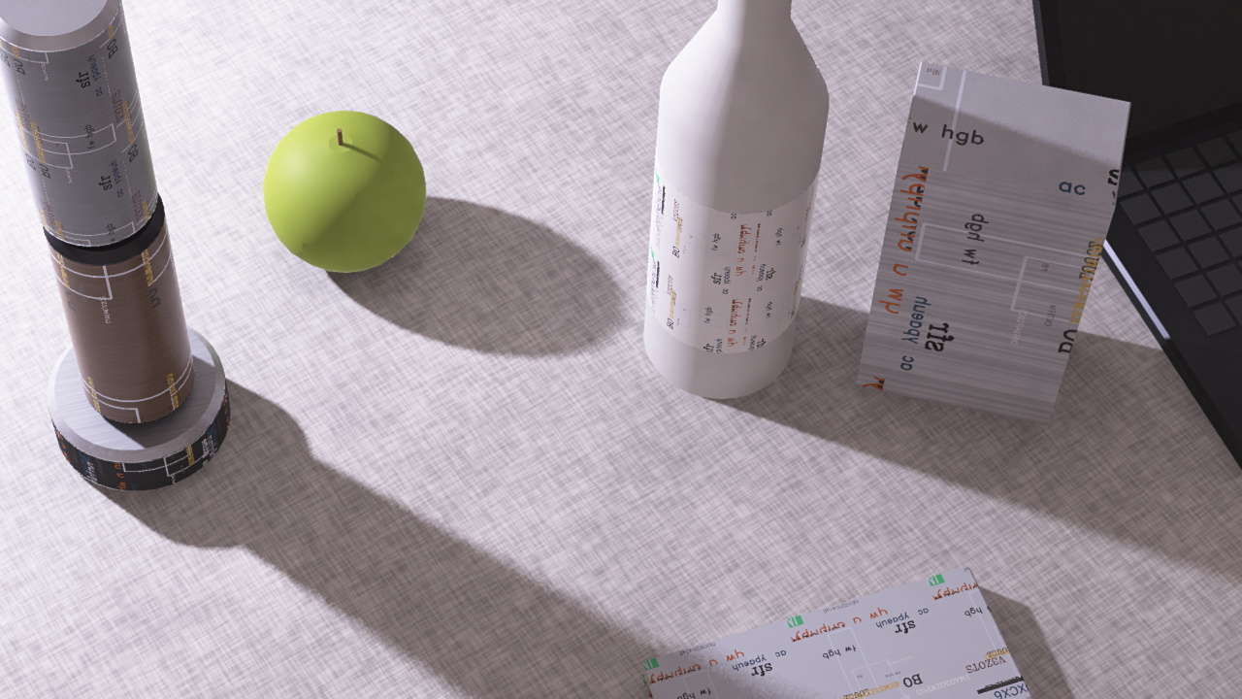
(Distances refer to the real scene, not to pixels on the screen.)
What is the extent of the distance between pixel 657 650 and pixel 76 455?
292 millimetres

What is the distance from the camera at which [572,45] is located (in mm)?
1397

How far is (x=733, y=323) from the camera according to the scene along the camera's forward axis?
3.980 feet

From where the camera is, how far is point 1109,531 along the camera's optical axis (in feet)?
4.033

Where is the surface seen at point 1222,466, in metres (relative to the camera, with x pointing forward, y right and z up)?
(1.253, 0.297, -0.058)

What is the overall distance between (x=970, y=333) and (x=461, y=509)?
259 mm

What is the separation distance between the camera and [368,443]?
49.00 inches

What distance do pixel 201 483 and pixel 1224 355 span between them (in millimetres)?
513

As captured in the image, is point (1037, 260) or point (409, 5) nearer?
point (1037, 260)

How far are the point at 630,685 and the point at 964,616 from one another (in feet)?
0.522

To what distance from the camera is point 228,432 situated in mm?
1246

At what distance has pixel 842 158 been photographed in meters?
1.357

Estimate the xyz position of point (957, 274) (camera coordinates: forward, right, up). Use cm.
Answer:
(118.2, 15.7, 3.5)

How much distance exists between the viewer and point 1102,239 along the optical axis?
1.138 m

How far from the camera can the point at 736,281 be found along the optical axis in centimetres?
118.5

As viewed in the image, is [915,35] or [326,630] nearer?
[326,630]

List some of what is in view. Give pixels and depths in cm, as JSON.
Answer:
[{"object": "box", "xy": [992, 241], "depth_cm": 115.7}]

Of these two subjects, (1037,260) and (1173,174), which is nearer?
(1037,260)
